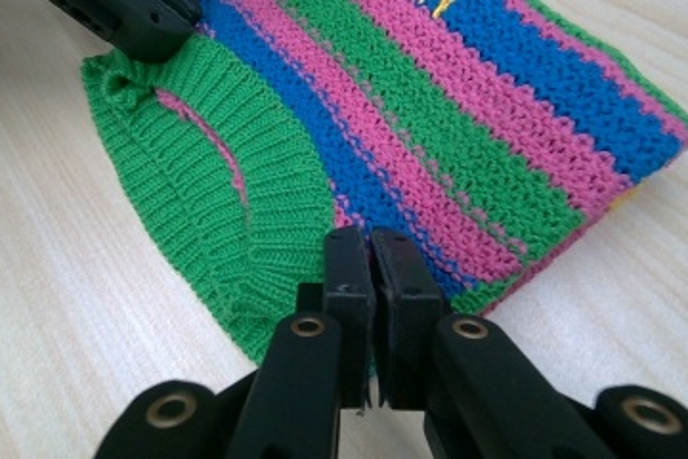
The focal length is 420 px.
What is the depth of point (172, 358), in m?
0.120
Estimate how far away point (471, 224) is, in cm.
9.0
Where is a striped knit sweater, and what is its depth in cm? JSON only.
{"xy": [442, 119], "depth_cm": 9.7}
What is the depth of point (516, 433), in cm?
4.7
